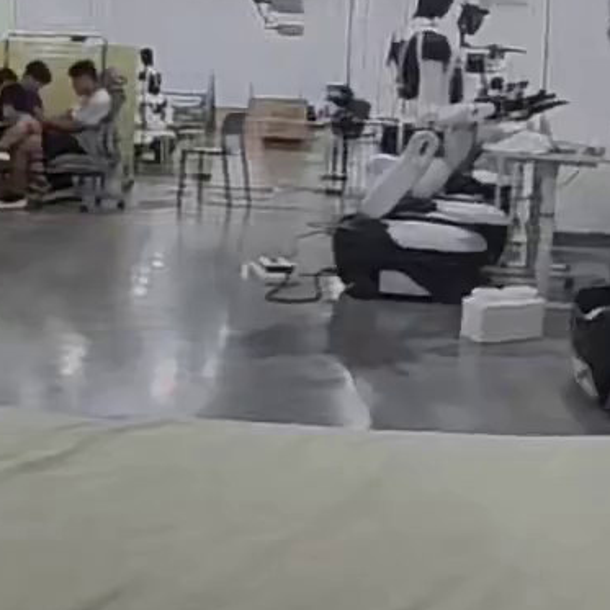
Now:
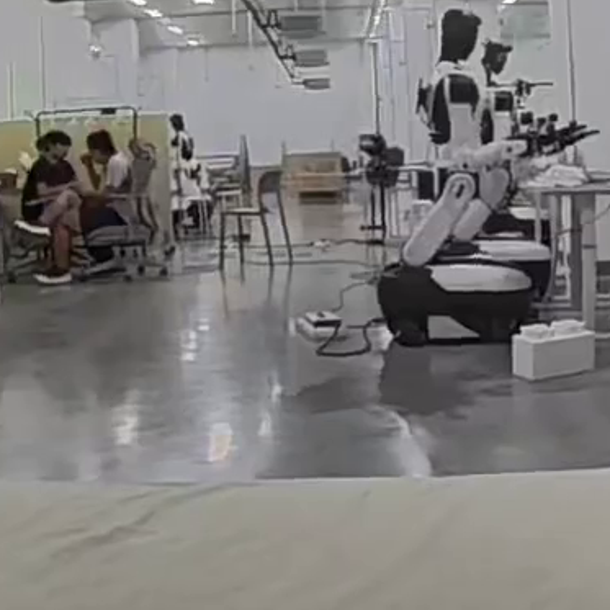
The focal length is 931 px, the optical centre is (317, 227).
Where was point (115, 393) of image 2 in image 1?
[62, 322]
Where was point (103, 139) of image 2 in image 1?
[72, 67]
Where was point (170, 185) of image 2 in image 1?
[135, 119]
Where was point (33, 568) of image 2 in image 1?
out of view
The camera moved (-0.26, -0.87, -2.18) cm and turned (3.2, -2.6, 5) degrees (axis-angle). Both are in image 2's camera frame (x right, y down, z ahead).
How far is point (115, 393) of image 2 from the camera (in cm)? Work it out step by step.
In image 1: (62, 322)
Lens distortion: too large to triangulate
Depth: about 374.5 cm
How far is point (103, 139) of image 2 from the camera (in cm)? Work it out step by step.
In image 1: (72, 67)
Lens distortion: too large to triangulate
Depth: about 748.1 cm
